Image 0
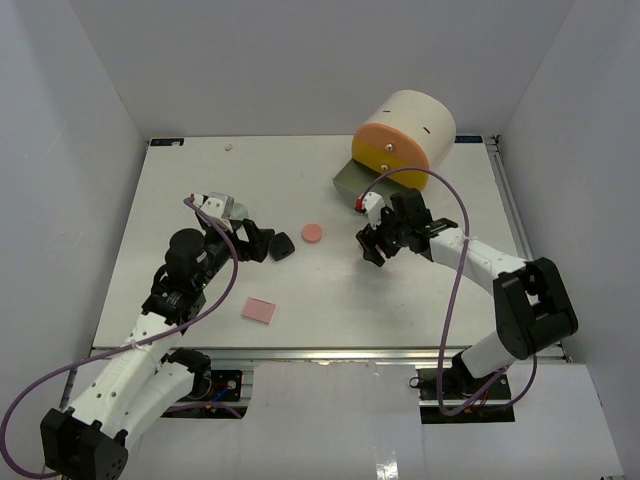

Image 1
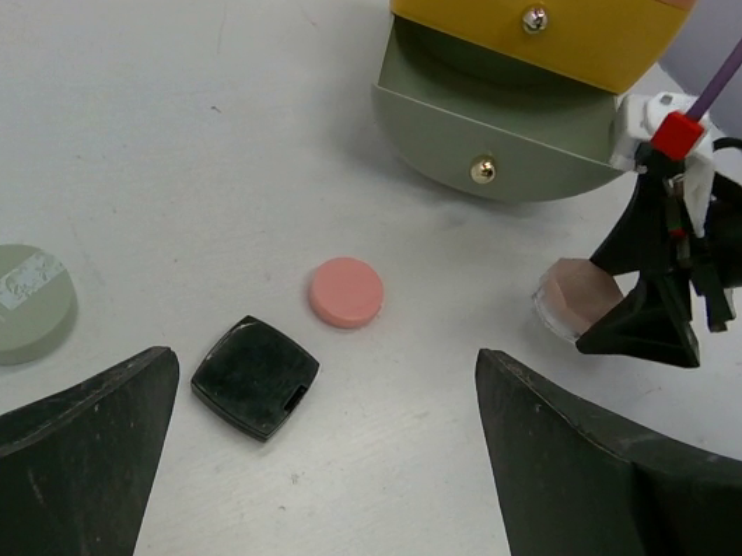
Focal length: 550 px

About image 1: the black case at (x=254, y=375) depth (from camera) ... 36 cm
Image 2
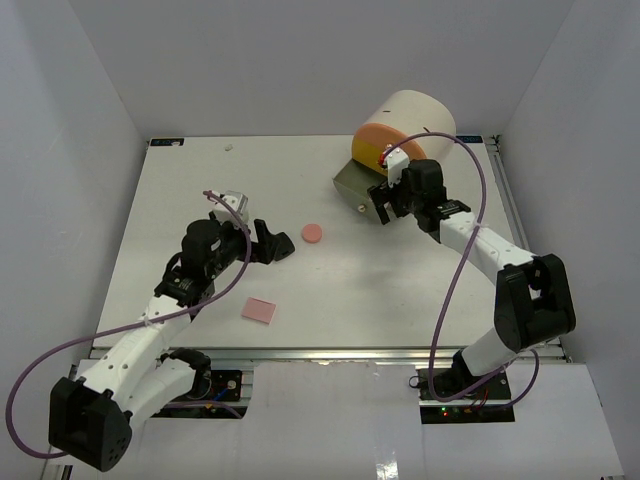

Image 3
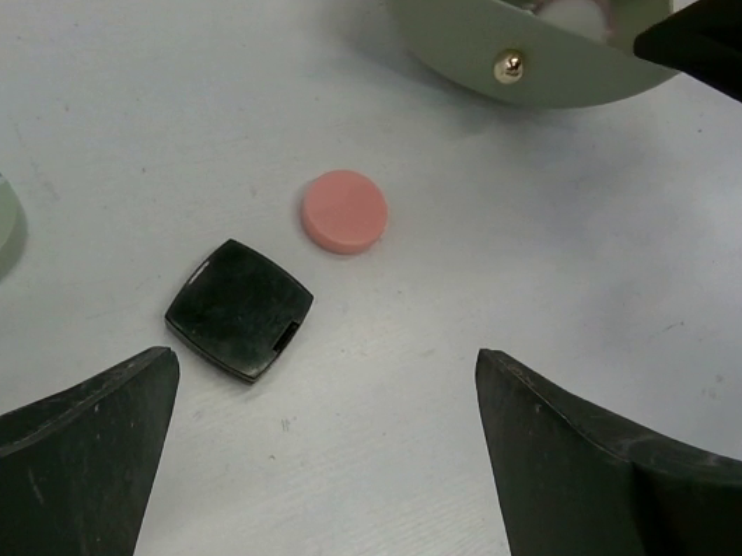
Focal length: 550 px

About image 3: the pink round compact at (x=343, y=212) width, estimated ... 6 cm
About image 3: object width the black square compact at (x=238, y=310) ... 7 cm
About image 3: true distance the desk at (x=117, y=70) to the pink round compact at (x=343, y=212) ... 18 cm
